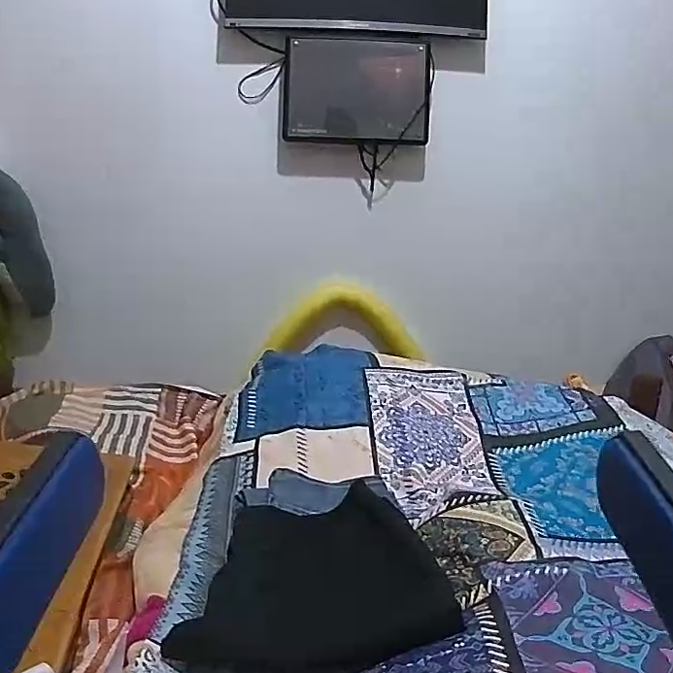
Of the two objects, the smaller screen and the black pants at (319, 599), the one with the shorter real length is the black pants.
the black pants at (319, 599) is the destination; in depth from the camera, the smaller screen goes closer
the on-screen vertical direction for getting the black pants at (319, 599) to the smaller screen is up
